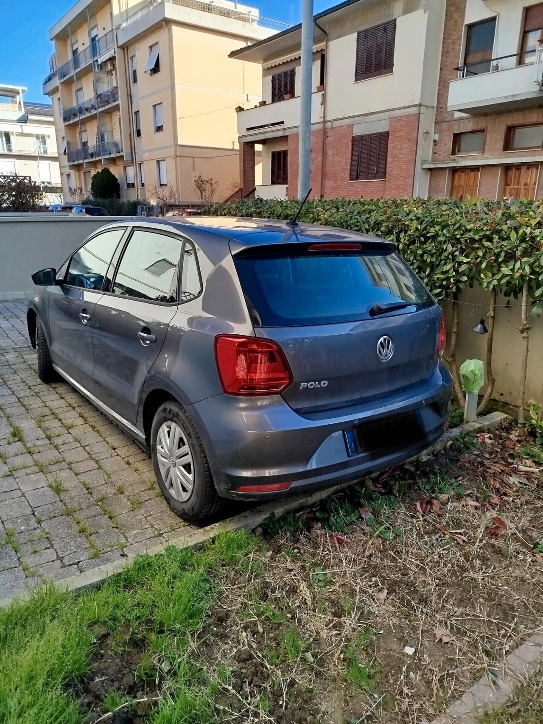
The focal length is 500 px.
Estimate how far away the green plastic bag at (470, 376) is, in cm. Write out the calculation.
Endpoints: (473, 359), (473, 393)
Actual span ≈ 29.0 cm
Span in pixels = 393 − 359 = 34 px
Depth = focal length × actual span ÷ span in pixels = 500 × 29.0 ÷ 34 = 426.5 cm
